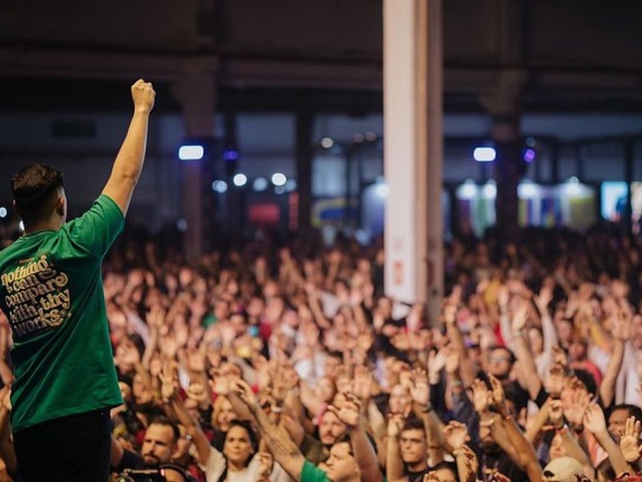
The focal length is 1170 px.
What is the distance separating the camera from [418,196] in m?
11.2

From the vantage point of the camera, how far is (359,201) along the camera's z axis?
3357 centimetres

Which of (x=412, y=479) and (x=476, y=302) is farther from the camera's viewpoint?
(x=476, y=302)

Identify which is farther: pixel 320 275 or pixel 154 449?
pixel 320 275

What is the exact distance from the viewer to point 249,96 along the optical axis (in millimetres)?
25242

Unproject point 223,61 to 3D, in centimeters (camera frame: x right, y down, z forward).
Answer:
(-155, -286, 1859)

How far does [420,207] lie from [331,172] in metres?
28.4

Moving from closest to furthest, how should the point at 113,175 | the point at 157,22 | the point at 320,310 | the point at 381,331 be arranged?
1. the point at 113,175
2. the point at 381,331
3. the point at 320,310
4. the point at 157,22

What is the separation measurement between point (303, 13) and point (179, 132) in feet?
62.1

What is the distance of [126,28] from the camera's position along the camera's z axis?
59.3ft

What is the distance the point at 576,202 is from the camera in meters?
30.6

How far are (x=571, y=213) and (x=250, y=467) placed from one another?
2522cm

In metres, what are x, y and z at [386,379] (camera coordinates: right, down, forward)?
(0.47, 0.99, 8.33)

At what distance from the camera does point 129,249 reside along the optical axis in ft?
56.2

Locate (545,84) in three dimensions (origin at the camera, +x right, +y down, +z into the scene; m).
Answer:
(3.99, -2.79, 20.80)

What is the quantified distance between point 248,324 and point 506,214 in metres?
10.8

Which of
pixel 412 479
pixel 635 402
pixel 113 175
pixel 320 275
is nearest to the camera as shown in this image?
pixel 113 175

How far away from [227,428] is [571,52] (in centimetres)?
1596

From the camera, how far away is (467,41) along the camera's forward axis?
20076mm

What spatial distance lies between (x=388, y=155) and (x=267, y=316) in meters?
2.00

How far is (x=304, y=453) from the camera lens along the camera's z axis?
679 centimetres

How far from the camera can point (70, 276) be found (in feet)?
11.5

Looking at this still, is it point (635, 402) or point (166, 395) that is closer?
point (166, 395)
